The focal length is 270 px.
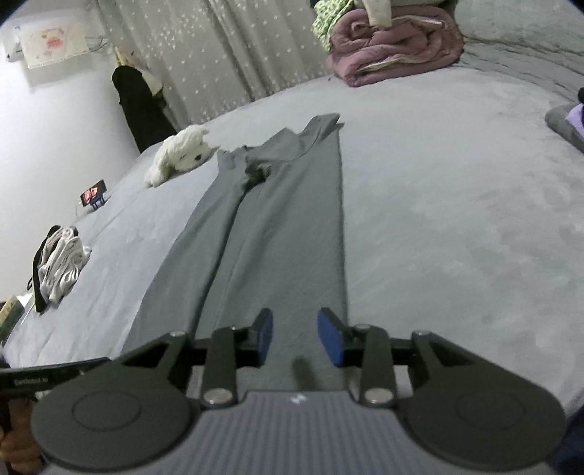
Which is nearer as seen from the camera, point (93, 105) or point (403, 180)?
point (403, 180)

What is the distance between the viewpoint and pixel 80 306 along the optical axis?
0.379 metres

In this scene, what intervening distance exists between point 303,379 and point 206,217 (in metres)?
0.306

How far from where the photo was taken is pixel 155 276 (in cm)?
33.2

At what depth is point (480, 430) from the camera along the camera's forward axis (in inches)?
1.47

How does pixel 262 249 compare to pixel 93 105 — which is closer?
pixel 262 249

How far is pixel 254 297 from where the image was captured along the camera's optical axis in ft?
0.780

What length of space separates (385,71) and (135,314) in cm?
102.6

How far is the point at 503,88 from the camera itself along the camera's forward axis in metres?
0.407

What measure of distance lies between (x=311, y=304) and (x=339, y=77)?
1195mm

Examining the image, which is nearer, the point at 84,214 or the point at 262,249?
the point at 262,249

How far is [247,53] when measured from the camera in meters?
1.955

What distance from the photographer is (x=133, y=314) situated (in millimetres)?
299

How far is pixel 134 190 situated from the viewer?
0.883 meters

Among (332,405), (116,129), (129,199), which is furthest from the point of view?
(116,129)

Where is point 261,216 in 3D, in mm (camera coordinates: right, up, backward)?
(-46, 45, -336)

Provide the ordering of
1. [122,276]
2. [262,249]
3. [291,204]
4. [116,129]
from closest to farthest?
[262,249], [291,204], [122,276], [116,129]

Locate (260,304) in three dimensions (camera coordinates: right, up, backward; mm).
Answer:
(-32, -45, -229)

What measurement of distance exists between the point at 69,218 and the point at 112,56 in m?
1.942

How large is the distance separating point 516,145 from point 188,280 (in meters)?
0.466

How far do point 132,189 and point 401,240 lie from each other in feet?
3.342

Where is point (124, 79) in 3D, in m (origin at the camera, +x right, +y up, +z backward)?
(-1.719, 1.719, -1.872)

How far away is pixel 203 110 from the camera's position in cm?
233.0
